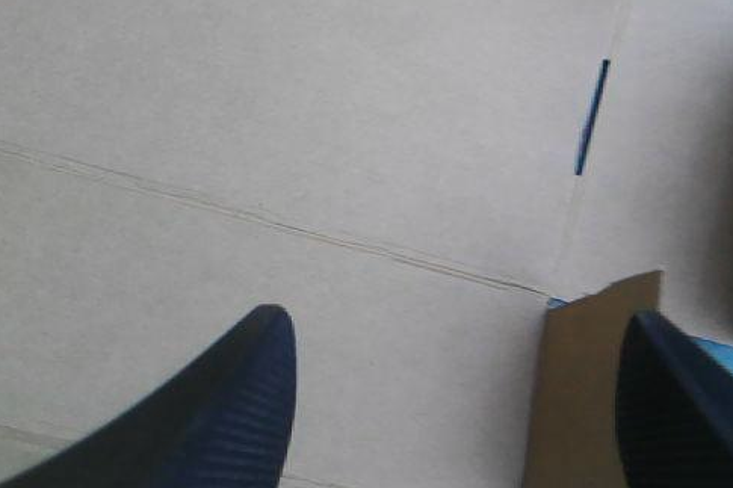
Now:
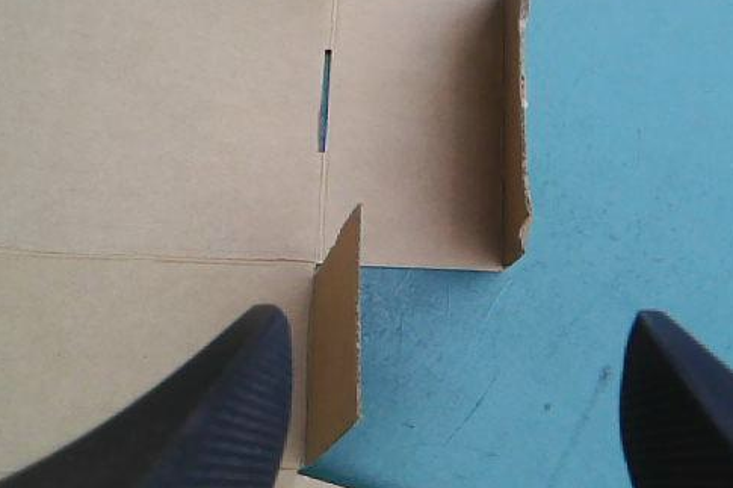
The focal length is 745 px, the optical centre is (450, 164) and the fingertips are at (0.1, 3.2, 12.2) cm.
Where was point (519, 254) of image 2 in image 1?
out of view
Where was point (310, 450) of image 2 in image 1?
out of view
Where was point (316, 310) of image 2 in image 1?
[551, 353]
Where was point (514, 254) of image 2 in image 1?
out of view
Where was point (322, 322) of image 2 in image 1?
[567, 377]
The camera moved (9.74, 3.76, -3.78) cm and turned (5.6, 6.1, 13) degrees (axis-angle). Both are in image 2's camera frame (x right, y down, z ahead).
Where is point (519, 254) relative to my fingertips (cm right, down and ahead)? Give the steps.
Match in image 1: out of view, so can't triangulate
Depth by eye ≈ 37.9 cm
Right of the camera = (x - centre x) * depth / focal length = (519 - 450) * 37.9 / 745 = 3.5 cm
Down from the camera = (y - centre y) * depth / focal length = (254 - 164) * 37.9 / 745 = 4.6 cm
Offset = (right, down, depth) - fingertips = (3.5, 4.6, 37.9) - (0.1, 3.2, 12.2) = (3.4, 1.4, 25.7) cm
Would the fingertips close on that exact spot? no
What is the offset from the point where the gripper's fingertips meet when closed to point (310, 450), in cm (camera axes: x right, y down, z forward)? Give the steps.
Match in image 1: out of view, so can't triangulate
Depth by eye ≈ 34.4 cm
Right of the camera = (x - centre x) * depth / focal length = (310 - 450) * 34.4 / 745 = -6.5 cm
Down from the camera = (y - centre y) * depth / focal length = (450 - 164) * 34.4 / 745 = 13.2 cm
Offset = (right, down, depth) - fingertips = (-6.5, 13.2, 34.4) - (0.1, 3.2, 12.2) = (-6.6, 10.0, 22.2) cm
Would the fingertips close on that exact spot? no
